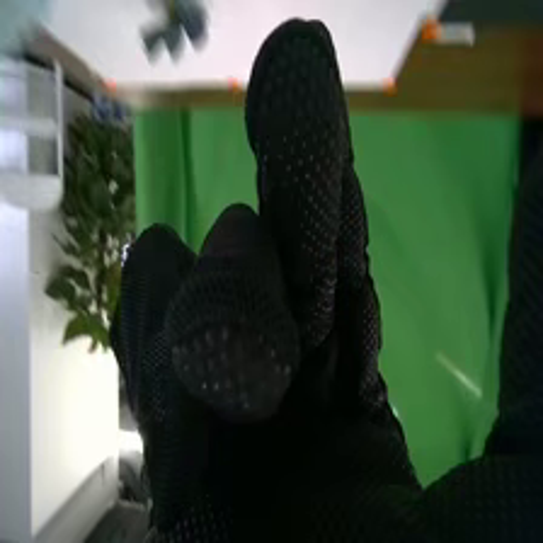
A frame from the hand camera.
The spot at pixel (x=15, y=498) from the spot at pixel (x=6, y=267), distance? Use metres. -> Roughly 1.01 m in a straight line.
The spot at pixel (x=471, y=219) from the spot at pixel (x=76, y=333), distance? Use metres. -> Roughly 2.79 m in a straight line.
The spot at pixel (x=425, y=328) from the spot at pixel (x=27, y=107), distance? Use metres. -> Roughly 2.69 m in a straight line.
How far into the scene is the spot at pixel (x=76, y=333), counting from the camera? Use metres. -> 2.31 m from the camera.
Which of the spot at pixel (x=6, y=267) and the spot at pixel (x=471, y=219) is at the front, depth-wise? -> The spot at pixel (x=471, y=219) sits closer.
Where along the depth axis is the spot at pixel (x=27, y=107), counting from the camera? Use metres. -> Around 1.99 m.
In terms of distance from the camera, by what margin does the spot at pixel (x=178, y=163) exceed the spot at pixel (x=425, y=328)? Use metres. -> Something like 0.20 m.
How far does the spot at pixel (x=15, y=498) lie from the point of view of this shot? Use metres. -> About 2.12 m from the camera.
